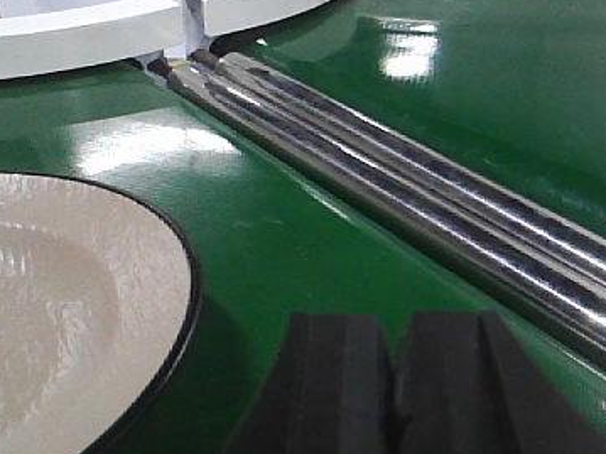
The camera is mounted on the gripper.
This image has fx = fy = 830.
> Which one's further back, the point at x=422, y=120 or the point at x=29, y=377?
point at x=422, y=120
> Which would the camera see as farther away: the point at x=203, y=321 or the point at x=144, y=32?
point at x=144, y=32
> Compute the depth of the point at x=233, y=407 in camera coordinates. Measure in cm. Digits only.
32.3
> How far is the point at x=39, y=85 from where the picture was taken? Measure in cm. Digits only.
60.2
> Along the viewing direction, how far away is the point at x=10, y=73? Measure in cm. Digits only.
60.4
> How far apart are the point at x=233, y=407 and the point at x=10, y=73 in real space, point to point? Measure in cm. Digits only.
37.7
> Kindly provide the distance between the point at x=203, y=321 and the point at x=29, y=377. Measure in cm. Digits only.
7.2
